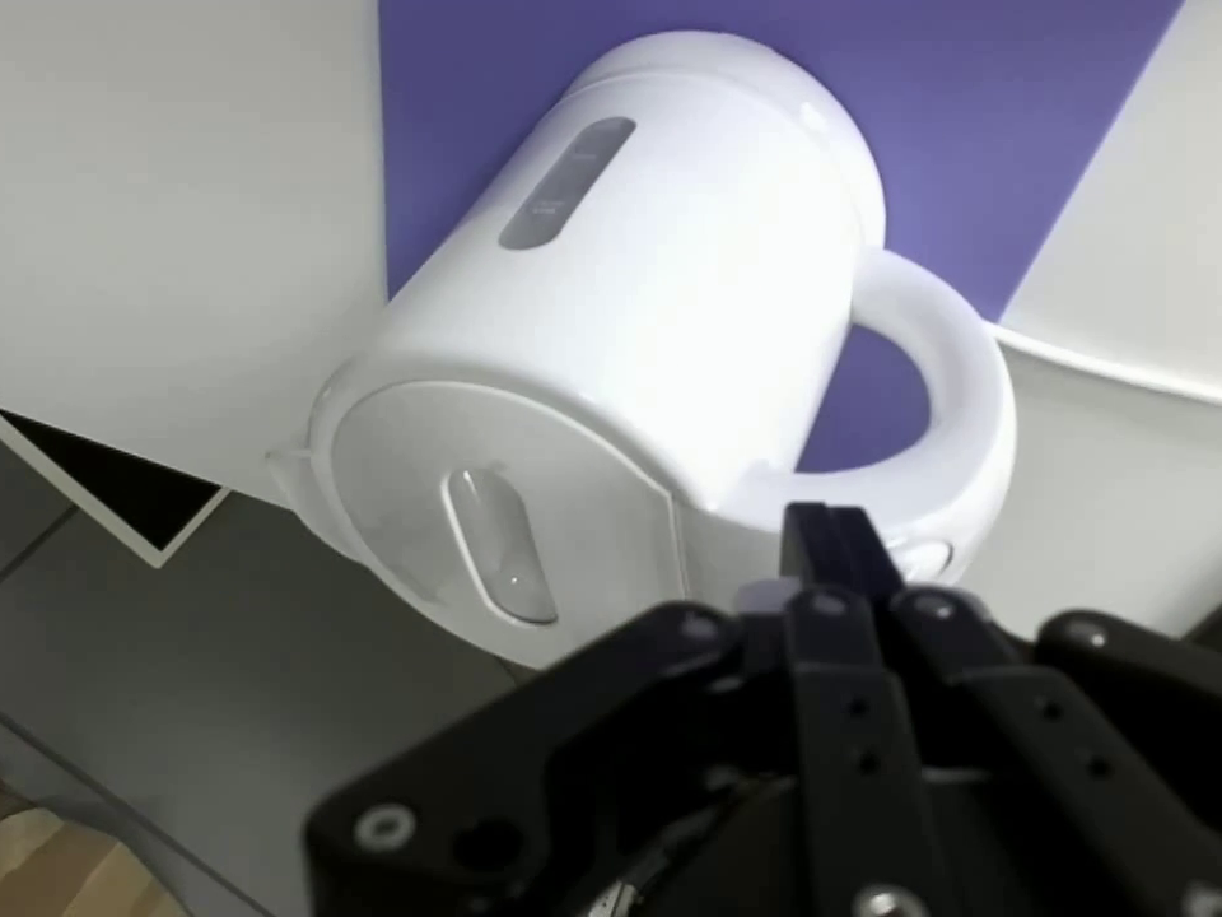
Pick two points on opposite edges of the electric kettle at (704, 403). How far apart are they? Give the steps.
True span: about 20.4 cm
Opposite edges: (496, 654), (882, 190)
Span in pixels = sqrt((882 - 496)^2 + (654 - 190)^2) = 604 px
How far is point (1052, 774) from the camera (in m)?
0.09
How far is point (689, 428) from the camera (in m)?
0.21
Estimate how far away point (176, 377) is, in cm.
55.8
